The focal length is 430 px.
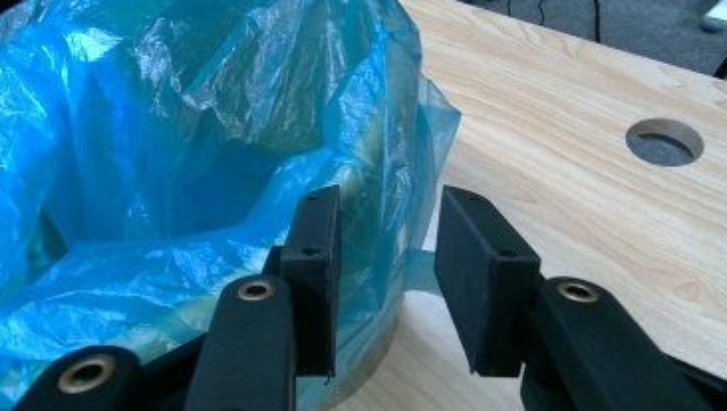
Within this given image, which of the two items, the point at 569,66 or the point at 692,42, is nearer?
the point at 569,66

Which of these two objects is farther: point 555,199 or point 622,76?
point 622,76

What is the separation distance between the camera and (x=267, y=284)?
6.9 cm

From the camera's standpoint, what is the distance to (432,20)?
0.486 m

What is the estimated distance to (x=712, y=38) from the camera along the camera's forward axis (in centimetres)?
121.3

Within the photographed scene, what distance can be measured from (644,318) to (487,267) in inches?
9.79

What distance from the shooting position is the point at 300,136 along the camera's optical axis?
16.8cm

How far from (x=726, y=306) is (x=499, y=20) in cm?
33.3

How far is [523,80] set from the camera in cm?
40.4

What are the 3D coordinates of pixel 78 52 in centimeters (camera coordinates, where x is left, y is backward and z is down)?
(10.4, -15.2, -5.6)

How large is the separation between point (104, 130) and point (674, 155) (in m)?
0.375

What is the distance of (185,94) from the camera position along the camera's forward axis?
160 millimetres

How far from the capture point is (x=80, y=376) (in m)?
0.056

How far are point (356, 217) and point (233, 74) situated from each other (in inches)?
3.39

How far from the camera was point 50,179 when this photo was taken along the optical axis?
14.3 cm

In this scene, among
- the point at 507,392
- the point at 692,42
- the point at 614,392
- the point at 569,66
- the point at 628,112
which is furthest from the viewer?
the point at 692,42

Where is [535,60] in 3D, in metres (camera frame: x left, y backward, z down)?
(-0.164, -0.416, -0.138)

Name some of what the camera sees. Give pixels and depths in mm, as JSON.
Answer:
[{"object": "tabletop", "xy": [666, 141], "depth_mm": 340}]
